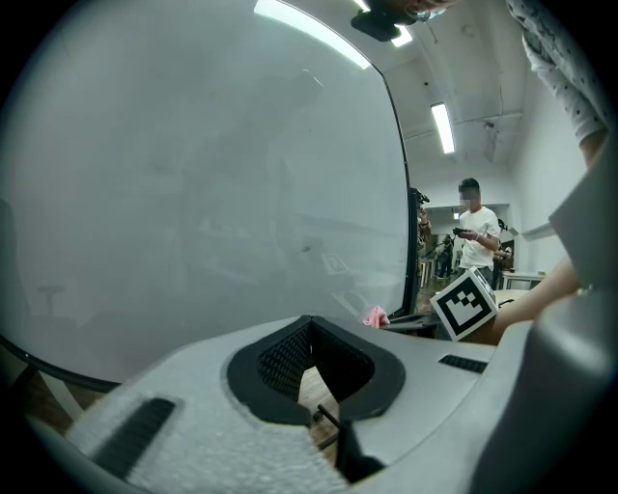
Find the depth of the spot at x=305, y=146. Use meters. Reply in plain English. -> The z-distance from the camera to the spot at x=305, y=146 is 0.160 metres.
Find the depth of the spot at x=306, y=169. Use meters. Reply in plain English. -> The z-distance from the camera to the spot at x=306, y=169 is 0.162 metres.
Find the depth of the spot at x=345, y=199. Use meters. Reply in plain English. -> The z-distance from the camera to the spot at x=345, y=199 is 0.201 metres.
Find the depth of the spot at x=309, y=246. Use meters. Reply in plain English. -> The z-distance from the camera to the spot at x=309, y=246 is 0.168 metres.
Find the depth of the spot at x=391, y=238. Use meters. Reply in plain English. -> The z-distance from the camera to the spot at x=391, y=238 is 0.289 metres.
Find the depth of the spot at x=394, y=271. Use meters. Reply in plain English. -> The z-distance from the camera to the spot at x=394, y=271 is 0.304 metres.
The spot at x=325, y=298 closer than 0.1 metres to the lens? -> No.
